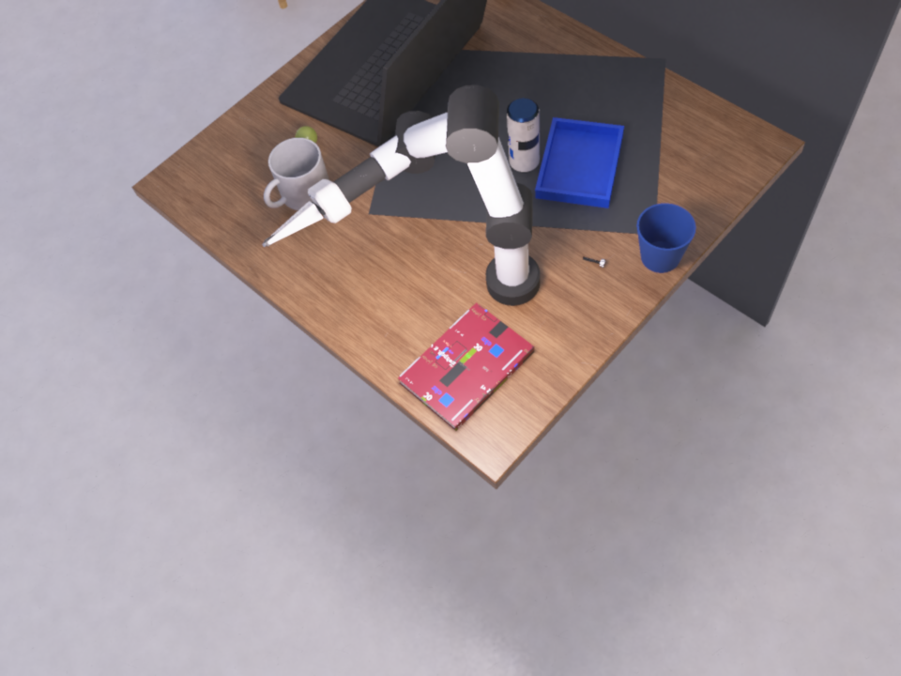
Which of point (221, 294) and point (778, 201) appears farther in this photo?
point (221, 294)

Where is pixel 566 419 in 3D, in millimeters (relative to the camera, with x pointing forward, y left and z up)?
(2338, -294, -206)

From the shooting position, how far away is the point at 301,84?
1758 mm

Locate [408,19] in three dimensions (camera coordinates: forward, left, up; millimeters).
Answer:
(1819, 82, 628)

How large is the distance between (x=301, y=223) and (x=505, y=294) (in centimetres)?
33.8

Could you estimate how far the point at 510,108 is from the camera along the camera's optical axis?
1.518 meters

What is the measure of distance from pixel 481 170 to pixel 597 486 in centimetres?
121.7

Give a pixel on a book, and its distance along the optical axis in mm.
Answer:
(465,366), 1422 mm

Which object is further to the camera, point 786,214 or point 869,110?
point 869,110

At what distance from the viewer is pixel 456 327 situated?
4.785ft

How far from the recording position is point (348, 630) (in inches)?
83.82

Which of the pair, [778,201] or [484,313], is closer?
[484,313]

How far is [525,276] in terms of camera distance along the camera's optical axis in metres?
1.461

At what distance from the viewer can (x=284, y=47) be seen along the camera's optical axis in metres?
3.088

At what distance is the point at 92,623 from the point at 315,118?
1327 mm

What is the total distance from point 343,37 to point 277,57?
1352 mm

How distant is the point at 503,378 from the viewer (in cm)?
141.0

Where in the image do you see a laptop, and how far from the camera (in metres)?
(361,57), 1.779 metres

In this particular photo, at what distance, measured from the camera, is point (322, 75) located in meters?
1.765
